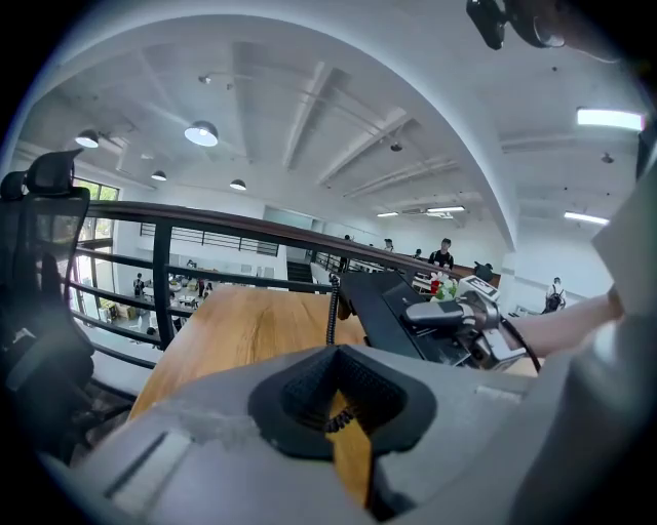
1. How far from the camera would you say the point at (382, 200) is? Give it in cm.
Around 547.7 centimetres.
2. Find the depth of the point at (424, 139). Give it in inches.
Around 91.2 inches.
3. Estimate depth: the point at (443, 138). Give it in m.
Around 2.083 metres.
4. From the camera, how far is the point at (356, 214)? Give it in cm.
Around 600.7 centimetres.
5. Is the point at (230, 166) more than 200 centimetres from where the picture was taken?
Yes.
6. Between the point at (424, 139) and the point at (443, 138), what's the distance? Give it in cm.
Around 38.8 centimetres.
